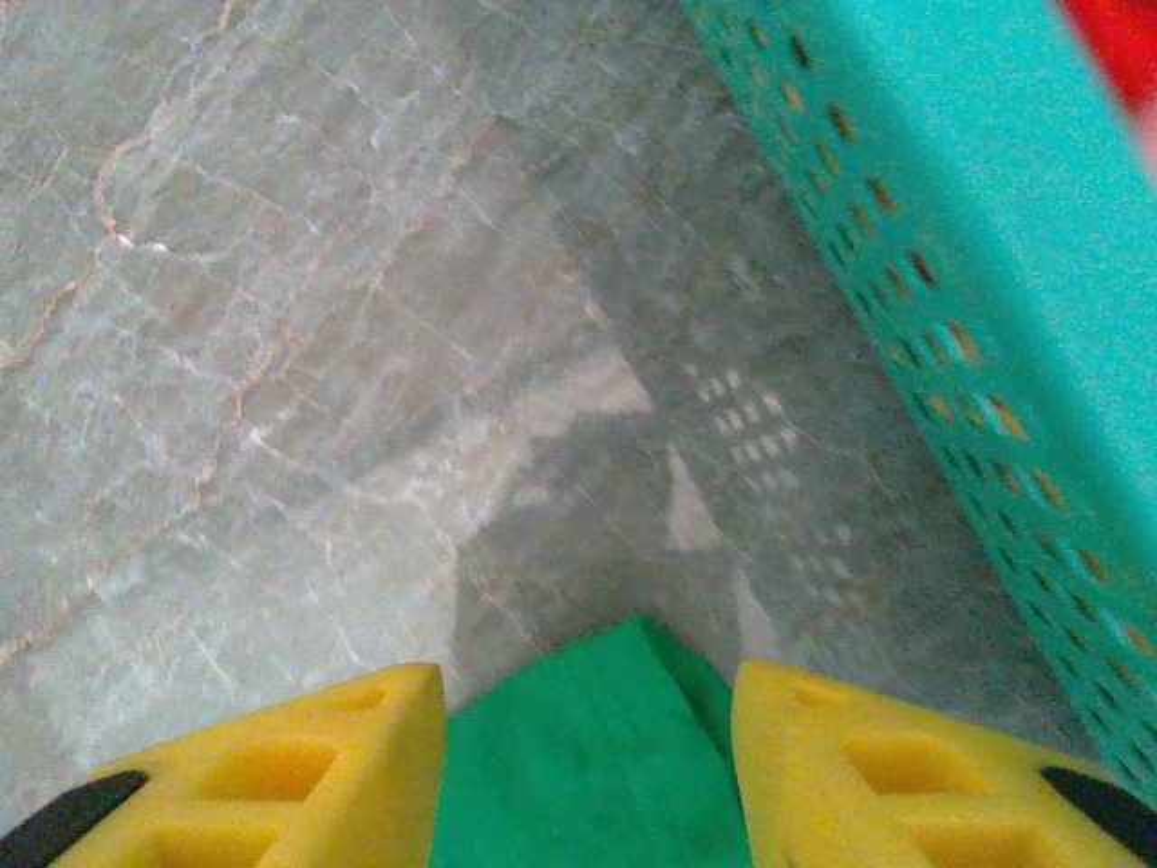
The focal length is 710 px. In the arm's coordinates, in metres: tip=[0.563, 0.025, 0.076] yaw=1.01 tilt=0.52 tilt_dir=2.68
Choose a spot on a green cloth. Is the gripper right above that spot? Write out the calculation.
Green cloth: pixel (592, 764)
Going straight down, the gripper lands at: (602, 616)
Offset right in the image ≈ -0.002 m
Offset up in the image ≈ -0.030 m
Image right, in the arm's axes = (cos(yaw), sin(yaw)) = (cos(1.01), sin(1.01)) = (0.532, 0.847)
Image up, in the arm's axes = (-sin(yaw), cos(yaw)) = (-0.847, 0.532)
Move = offset right × image right + offset up × image up = -0.002 × (0.532, 0.847) + (-0.030) × (-0.847, 0.532) = (0.024, -0.018) m
New position = tip + move = (0.563, 0.025) + (0.024, -0.018) = (0.587, 0.007) m
Length of the move = √(0.024² + (-0.018)²) = 0.030 m
Lined up (within 0.02 m)? 0.030 ≥ 0.02, so no
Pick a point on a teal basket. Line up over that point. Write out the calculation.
Teal basket: pixel (946, 140)
Going straight down, the gripper lands at: (602, 616)
Offset right in the image ≈ 0.028 m
Offset up in the image ≈ 0.053 m
Image right, in the arm's axes = (cos(yaw), sin(yaw)) = (cos(1.01), sin(1.01)) = (0.532, 0.847)
Image up, in the arm's axes = (-sin(yaw), cos(yaw)) = (-0.847, 0.532)
Move = offset right × image right + offset up × image up = 0.028 × (0.532, 0.847) + 0.053 × (-0.847, 0.532) = (-0.030, 0.052) m
New position = tip + move = (0.563, 0.025) + (-0.030, 0.052) = (0.533, 0.077) m
Length of the move = √((-0.030)² + 0.052²) = 0.060 m
Lined up before moving (within 0.02 m)? 0.060 ≥ 0.02, so no
